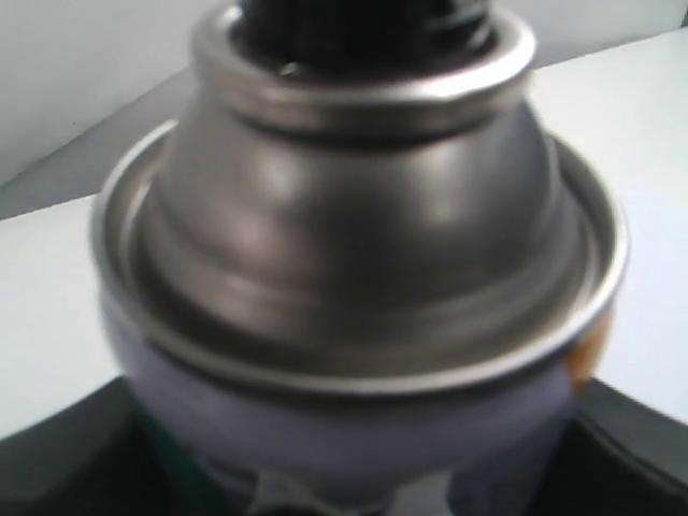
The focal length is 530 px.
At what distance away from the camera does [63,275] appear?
14.49 inches

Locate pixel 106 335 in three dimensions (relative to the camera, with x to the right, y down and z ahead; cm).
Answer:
(-14.3, 6.2, 32.5)

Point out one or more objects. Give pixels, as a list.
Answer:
- nozzle (355,20)
- domed shoulder (366,215)

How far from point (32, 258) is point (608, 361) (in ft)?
1.279

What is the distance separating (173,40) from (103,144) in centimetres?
11.8

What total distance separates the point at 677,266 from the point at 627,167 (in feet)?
0.452

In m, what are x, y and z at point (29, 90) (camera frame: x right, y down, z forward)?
(-0.257, -0.118, 0.440)

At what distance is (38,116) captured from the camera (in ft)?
1.494

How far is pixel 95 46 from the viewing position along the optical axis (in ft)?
1.466

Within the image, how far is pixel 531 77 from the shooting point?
0.628 m

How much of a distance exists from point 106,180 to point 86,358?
0.217 meters

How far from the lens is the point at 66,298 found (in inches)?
13.87

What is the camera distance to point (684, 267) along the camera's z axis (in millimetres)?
388

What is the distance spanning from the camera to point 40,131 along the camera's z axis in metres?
0.464

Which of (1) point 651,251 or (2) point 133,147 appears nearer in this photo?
(1) point 651,251

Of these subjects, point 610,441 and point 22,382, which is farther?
point 22,382

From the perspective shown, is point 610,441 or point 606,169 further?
point 606,169

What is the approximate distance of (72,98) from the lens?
1.515ft
